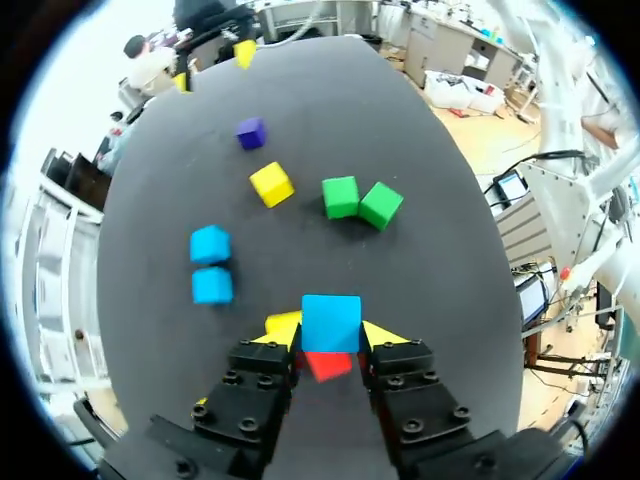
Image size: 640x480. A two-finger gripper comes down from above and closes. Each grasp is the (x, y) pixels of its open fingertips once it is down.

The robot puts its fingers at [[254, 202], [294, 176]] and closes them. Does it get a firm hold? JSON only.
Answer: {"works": true}

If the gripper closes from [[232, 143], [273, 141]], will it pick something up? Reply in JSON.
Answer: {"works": true}

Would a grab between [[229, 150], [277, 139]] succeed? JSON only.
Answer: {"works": true}

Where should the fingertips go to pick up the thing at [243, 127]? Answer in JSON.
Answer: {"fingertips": [[234, 157], [271, 120]]}

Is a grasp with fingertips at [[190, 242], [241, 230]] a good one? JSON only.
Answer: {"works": true}

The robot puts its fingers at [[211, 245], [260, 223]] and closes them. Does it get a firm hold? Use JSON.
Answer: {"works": false, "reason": "finger_hits_object"}

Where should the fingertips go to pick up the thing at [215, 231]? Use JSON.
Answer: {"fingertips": [[189, 258], [243, 239]]}

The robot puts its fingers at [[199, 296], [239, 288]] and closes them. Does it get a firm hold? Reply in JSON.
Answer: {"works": true}

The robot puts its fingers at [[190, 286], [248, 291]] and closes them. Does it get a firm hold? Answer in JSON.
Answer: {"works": true}

